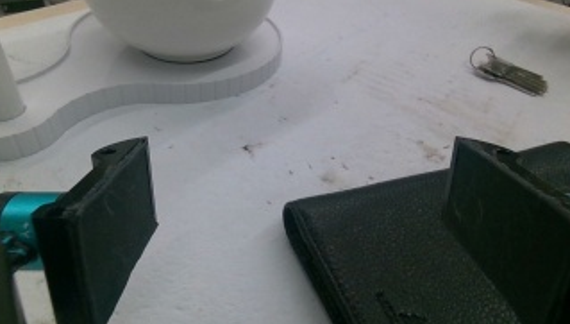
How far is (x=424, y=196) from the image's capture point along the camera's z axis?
0.195 meters

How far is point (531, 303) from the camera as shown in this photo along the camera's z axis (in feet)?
0.258

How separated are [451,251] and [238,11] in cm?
17.9

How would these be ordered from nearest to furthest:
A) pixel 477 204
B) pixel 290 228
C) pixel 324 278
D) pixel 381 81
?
pixel 477 204
pixel 324 278
pixel 290 228
pixel 381 81

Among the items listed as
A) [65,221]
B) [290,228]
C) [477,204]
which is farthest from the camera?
[290,228]

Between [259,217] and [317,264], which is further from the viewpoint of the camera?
[259,217]

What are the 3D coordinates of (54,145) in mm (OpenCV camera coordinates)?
(-131, -9, 212)

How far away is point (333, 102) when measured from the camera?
279mm

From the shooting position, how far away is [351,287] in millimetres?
152

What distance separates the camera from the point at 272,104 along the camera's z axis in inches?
10.60

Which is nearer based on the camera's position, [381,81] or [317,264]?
[317,264]

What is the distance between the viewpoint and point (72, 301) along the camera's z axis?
0.225ft

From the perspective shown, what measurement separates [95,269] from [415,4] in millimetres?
483

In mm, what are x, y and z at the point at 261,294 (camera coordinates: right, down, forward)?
(-10, 55, 161)

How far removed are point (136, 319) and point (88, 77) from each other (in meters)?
0.167

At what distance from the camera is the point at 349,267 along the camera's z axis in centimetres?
15.9

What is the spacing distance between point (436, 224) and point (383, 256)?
3.6 centimetres

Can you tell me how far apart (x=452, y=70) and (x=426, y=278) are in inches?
9.36

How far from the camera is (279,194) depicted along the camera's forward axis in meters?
0.206

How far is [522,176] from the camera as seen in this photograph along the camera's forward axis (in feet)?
0.272

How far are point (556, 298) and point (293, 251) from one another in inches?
4.62

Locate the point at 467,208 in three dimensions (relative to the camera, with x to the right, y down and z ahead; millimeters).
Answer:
(46, 12, 100)

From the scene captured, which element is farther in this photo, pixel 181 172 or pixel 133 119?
pixel 133 119
